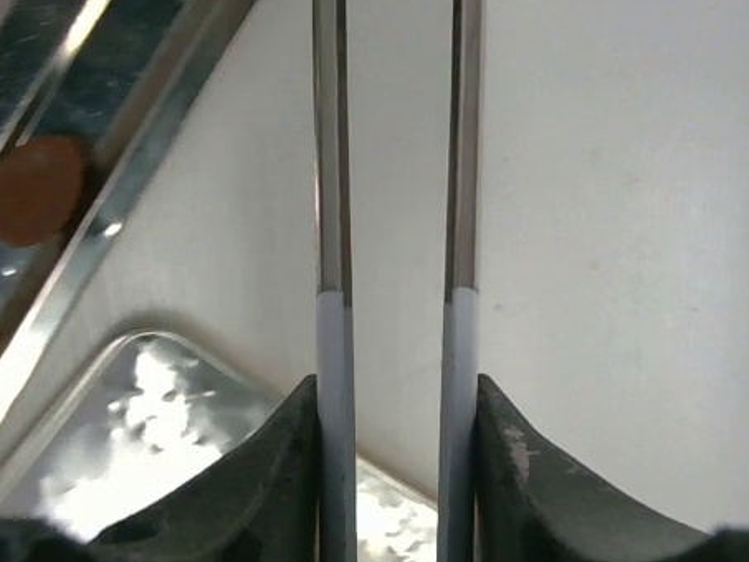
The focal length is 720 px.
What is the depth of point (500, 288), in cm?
28.3
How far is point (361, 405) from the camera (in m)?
0.278
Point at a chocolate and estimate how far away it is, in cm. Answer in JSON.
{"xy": [38, 177], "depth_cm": 21.8}
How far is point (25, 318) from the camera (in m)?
0.237
